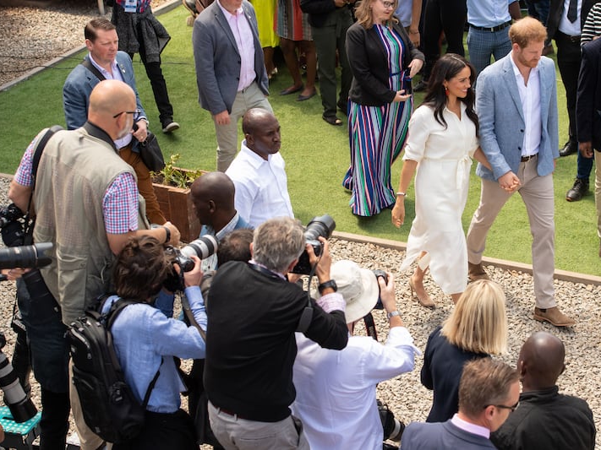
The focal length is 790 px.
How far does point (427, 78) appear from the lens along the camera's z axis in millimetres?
10085

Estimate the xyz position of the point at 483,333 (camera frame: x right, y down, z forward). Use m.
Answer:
(0.86, 0.51, 3.70)

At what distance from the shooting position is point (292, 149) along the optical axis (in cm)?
895

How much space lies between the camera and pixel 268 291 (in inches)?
133

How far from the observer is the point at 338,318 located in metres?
3.55

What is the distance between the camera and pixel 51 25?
13.0 m

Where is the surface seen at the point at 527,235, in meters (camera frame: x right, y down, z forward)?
(2.09, 0.10, 7.21)

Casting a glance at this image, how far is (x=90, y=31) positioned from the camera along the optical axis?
20.5 feet

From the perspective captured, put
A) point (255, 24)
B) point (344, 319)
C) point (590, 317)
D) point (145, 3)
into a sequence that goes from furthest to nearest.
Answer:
point (145, 3) > point (255, 24) > point (590, 317) > point (344, 319)

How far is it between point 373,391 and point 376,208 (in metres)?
3.89

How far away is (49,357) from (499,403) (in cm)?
252

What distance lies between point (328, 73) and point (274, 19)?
1300 millimetres

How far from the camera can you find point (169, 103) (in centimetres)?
928

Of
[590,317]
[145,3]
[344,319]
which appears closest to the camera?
[344,319]

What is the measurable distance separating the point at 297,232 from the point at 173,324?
787 mm

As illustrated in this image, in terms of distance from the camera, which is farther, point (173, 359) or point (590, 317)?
point (590, 317)

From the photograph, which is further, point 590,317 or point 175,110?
point 175,110

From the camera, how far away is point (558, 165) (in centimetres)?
833

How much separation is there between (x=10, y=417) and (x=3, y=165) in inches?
183

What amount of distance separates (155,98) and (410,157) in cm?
437

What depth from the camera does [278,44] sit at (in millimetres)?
10199

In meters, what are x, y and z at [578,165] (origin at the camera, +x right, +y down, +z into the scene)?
(2.71, -0.58, 7.65)
